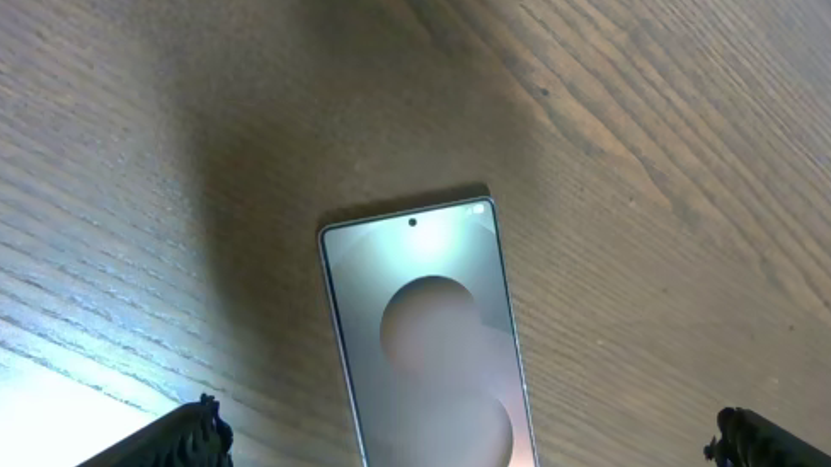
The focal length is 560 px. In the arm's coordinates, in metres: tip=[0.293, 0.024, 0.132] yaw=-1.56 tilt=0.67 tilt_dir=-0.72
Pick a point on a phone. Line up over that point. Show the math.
Phone: at (412, 261)
Where the gripper would land: (312, 331)
Gap right in the image ≈ 0.038 m
Gap up in the image ≈ 0.029 m
Image right, in the arm's axes = (cos(yaw), sin(yaw)) = (cos(-1.56), sin(-1.56)) = (0.011, -1.000)
Image up, in the arm's axes = (-sin(yaw), cos(yaw)) = (1.000, 0.011)
Move = gap right · image right + gap up · image up = 0.038 · (0.011, -1.000) + 0.029 · (1.000, 0.011) = (0.029, -0.038) m
Goal = tip + move = (0.293, 0.024) + (0.029, -0.038) = (0.322, -0.014) m
Distance to move = √(0.029² + (-0.038)²) = 0.048 m
Already lined up (within 0.02 m)? 0.048 ≥ 0.02, so no
